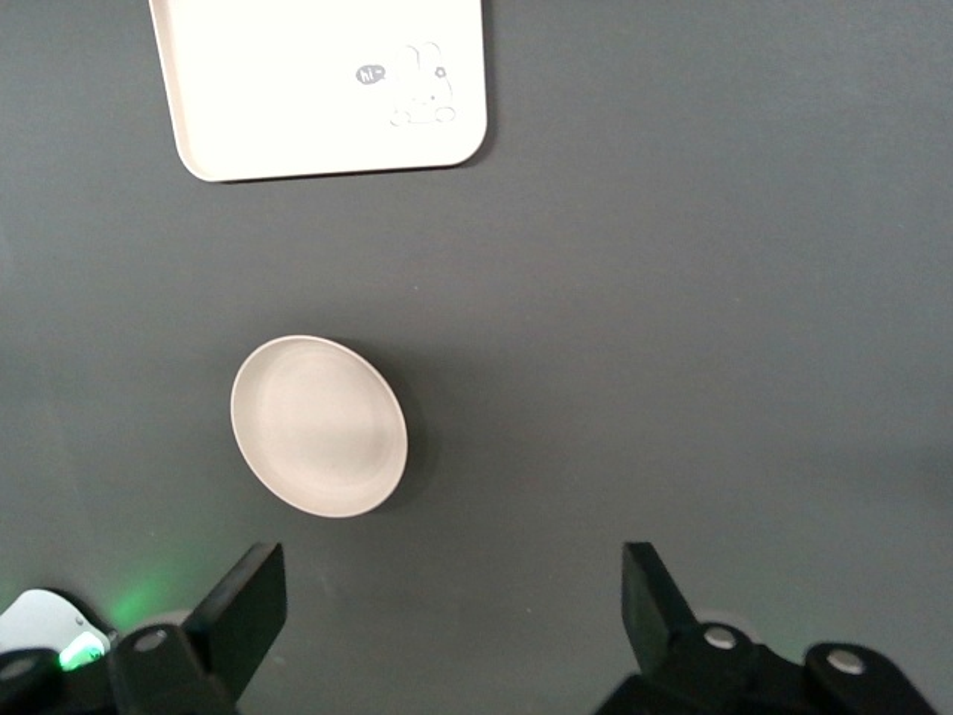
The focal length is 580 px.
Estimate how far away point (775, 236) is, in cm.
45.4
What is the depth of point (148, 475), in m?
0.688
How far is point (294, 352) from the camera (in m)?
0.579
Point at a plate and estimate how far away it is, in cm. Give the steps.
Position in the image: (319, 428)
Endpoints: (249, 356), (388, 495)
Span in the image = sqrt((388 - 249)^2 + (495 - 356)^2) = 197 px
Actual span: about 19.8 cm
Distance = focal length * actual span / span in the image = 580 * 19.8 / 197 = 58.3 cm
